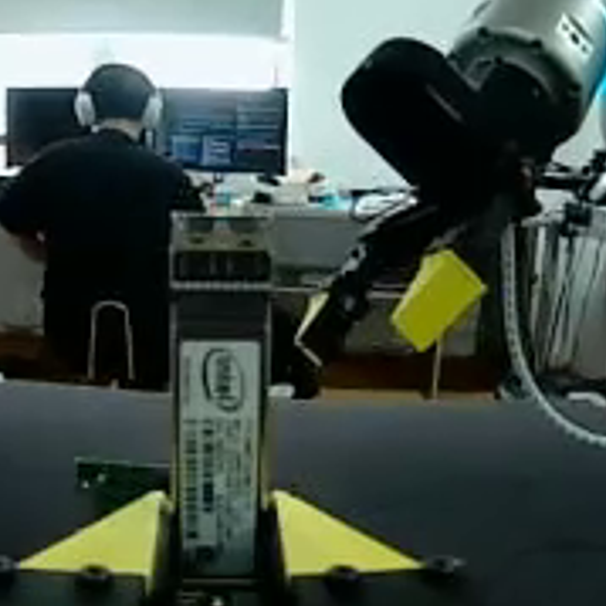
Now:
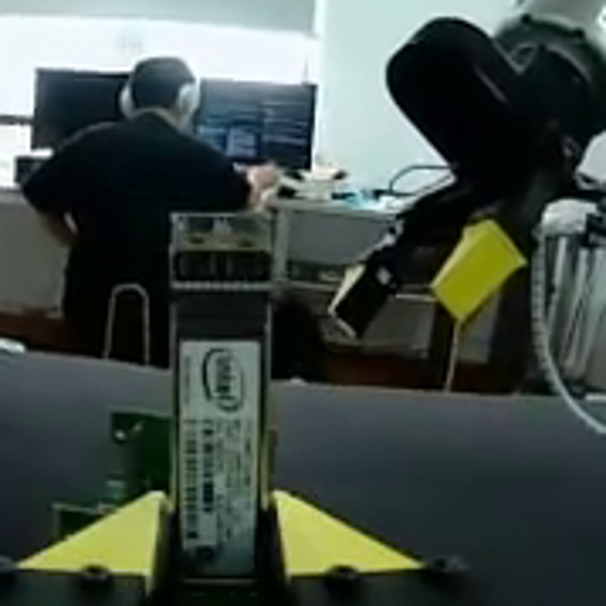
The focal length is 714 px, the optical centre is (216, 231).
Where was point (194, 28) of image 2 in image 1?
[164, 38]
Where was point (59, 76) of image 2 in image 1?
[30, 93]
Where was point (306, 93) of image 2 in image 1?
[277, 97]
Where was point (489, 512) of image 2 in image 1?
[473, 521]
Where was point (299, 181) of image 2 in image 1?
[275, 186]
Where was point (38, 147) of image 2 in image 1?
[11, 165]
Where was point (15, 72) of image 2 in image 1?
out of view
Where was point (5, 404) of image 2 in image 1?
out of view
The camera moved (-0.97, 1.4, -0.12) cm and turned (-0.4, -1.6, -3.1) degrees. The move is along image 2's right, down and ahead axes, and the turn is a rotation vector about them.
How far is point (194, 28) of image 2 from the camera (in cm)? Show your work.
Same point in image 1: (164, 38)
Lens distortion: too large to triangulate
Estimated depth: about 303.3 cm
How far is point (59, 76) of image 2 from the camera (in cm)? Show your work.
Same point in image 1: (30, 93)
Lens distortion: too large to triangulate
Estimated depth: about 280.9 cm
